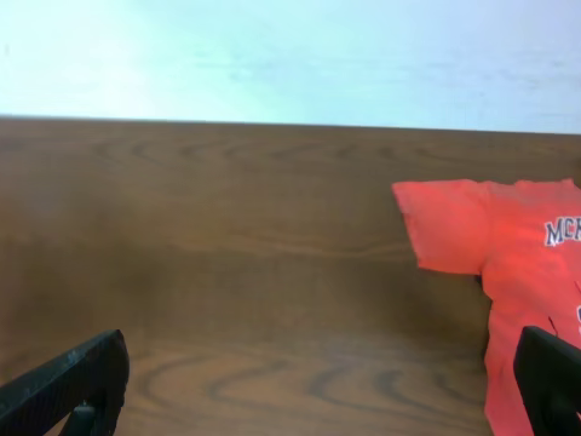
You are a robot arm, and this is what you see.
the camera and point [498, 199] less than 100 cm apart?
Yes
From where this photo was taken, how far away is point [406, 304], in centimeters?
59.5 cm or so.
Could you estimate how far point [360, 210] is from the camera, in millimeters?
Looks like 720 mm.
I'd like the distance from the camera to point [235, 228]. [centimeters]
Somewhere near 71.8 cm.
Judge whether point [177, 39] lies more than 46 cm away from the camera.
Yes
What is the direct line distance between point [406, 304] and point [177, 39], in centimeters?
~64.8 cm
